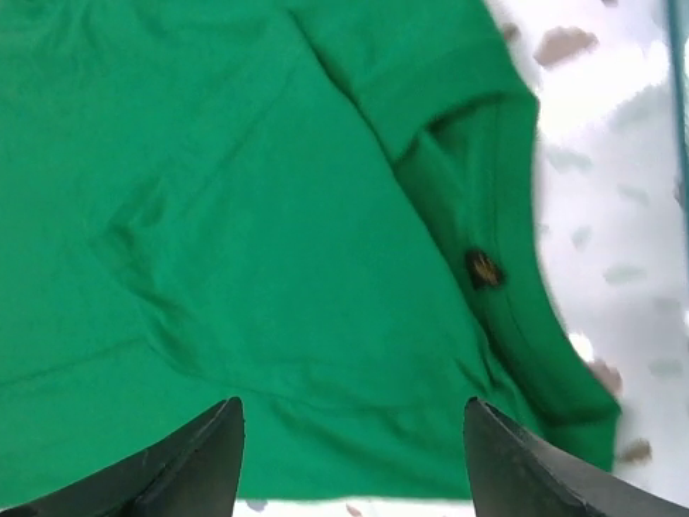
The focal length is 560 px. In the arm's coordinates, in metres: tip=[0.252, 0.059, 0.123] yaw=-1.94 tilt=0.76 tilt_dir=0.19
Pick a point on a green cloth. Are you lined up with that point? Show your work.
Green cloth: pixel (174, 202)
Spot straight below the gripper: (460, 330)
Offset right in the picture ≈ -0.157 m
Offset up in the picture ≈ 0.053 m
Picture right, in the arm's axes = (cos(yaw), sin(yaw)) = (cos(-1.94), sin(-1.94)) = (-0.361, -0.933)
Picture up, in the arm's axes = (-sin(yaw), cos(yaw)) = (0.933, -0.361)
Move = offset right * picture right + offset up * picture up = -0.157 * (-0.361, -0.933) + 0.053 * (0.933, -0.361) = (0.106, 0.127) m
New position = tip + move = (0.252, 0.059) + (0.106, 0.127) = (0.358, 0.186) m
Length of the move = sqrt(0.106^2 + 0.127^2) = 0.165 m
Lined up (within 0.02 m)? 0.165 >= 0.02, so no
